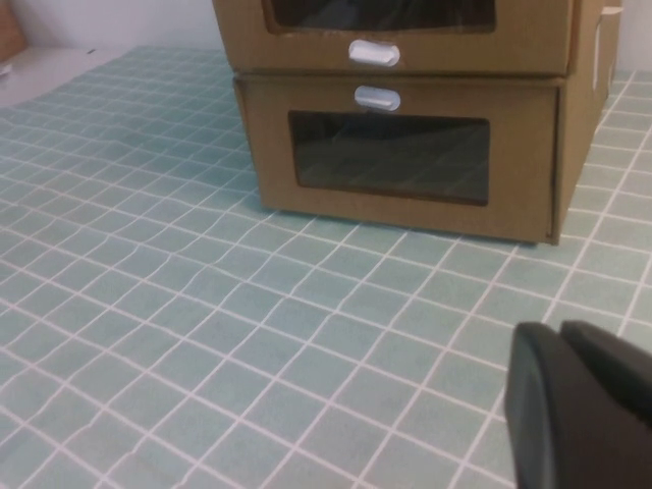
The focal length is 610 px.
(1) Could you estimate how far the spot at pixel (x=450, y=44) is from the camera, in cm? Number only.
Solution: 43.7
(2) Quick one: the spot at pixel (x=216, y=99) or the spot at pixel (x=339, y=41), which is farther out from the camera?
Solution: spot at pixel (x=216, y=99)
(3) Could you estimate how far the spot at pixel (x=43, y=216) is from the camera, in cm? Number only.
Solution: 71.4
